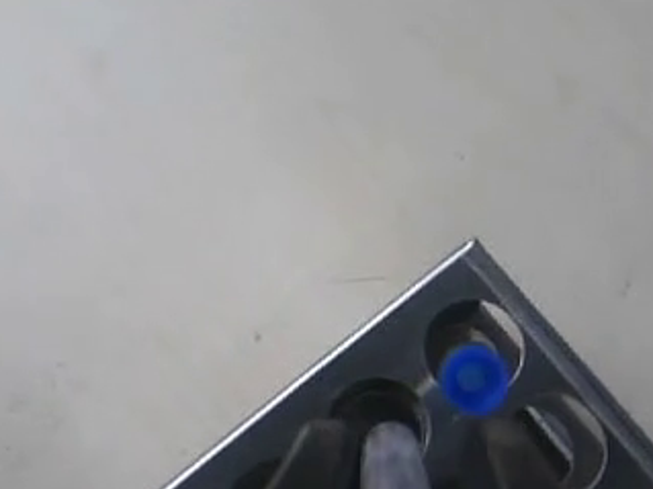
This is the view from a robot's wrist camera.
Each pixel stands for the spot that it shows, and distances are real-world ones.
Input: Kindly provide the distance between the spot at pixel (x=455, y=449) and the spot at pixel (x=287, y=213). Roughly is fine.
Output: About 12 cm.
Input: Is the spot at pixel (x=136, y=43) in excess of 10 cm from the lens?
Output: Yes.
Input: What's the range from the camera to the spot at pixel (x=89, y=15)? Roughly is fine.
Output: About 32 cm.
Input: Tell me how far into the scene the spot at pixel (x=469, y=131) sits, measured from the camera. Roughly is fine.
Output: About 30 cm.
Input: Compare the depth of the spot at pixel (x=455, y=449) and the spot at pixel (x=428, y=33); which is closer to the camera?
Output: The spot at pixel (x=455, y=449).
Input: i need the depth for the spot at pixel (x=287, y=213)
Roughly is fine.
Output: About 30 cm.
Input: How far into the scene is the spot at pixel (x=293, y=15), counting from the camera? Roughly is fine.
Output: About 31 cm.
